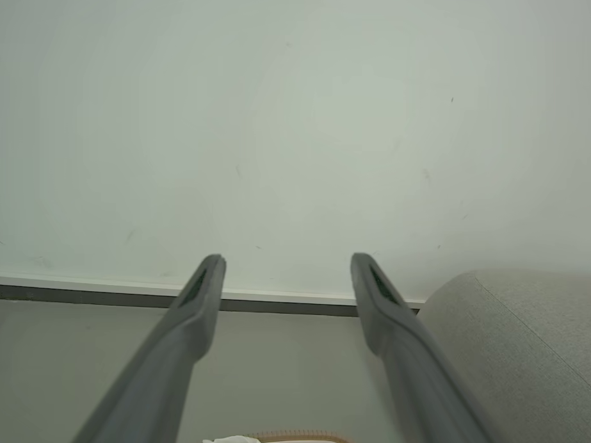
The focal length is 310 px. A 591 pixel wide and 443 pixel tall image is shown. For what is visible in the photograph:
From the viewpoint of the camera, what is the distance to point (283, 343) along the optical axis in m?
0.757

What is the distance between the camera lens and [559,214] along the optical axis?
0.891 m

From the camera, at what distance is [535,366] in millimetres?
438

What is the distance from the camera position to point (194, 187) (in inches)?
25.09

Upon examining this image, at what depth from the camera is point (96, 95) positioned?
52.7cm

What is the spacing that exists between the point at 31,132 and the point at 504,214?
1.086 metres

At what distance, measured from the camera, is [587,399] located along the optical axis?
0.380 m

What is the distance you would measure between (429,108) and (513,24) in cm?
21.4

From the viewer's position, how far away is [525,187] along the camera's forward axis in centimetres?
82.2

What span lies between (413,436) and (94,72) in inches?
25.55

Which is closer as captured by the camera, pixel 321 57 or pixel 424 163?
pixel 321 57

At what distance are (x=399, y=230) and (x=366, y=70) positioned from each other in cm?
38.8

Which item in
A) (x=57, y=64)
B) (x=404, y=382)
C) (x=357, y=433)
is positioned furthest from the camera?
(x=357, y=433)

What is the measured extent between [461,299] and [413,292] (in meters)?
0.351

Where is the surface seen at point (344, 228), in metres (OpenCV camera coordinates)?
(0.119, 0.017, 0.763)

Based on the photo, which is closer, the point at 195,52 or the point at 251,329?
the point at 195,52

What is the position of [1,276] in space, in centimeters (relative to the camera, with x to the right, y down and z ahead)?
(-63.7, 11.8, 62.0)

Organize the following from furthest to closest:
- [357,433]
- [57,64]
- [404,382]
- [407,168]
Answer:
[407,168]
[357,433]
[57,64]
[404,382]

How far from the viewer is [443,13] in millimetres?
591

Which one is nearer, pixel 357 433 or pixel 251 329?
pixel 357 433

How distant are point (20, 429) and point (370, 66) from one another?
2.875ft

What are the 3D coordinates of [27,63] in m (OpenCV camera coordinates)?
(-0.437, -0.261, 0.483)

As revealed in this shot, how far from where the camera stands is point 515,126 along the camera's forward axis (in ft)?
2.398
